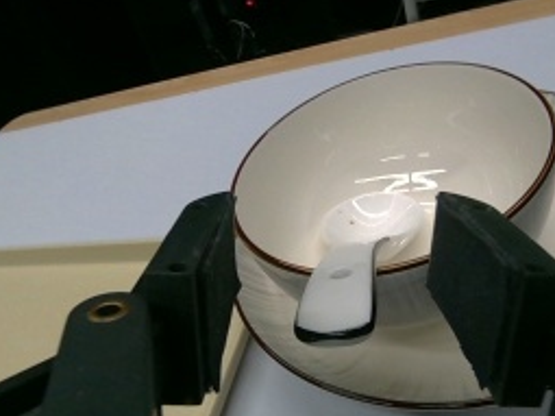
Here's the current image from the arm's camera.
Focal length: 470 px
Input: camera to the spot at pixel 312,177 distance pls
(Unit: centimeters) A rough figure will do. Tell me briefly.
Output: The spot at pixel 312,177 lies at roughly 20 cm from the camera.
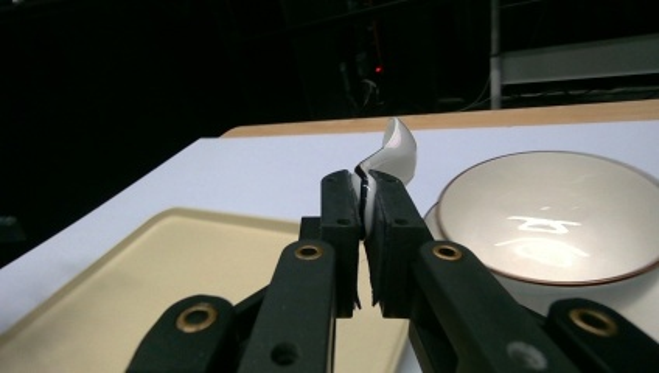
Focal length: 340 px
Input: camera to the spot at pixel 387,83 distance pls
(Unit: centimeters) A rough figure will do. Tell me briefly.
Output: The spot at pixel 387,83 lies at roughly 186 cm from the camera.
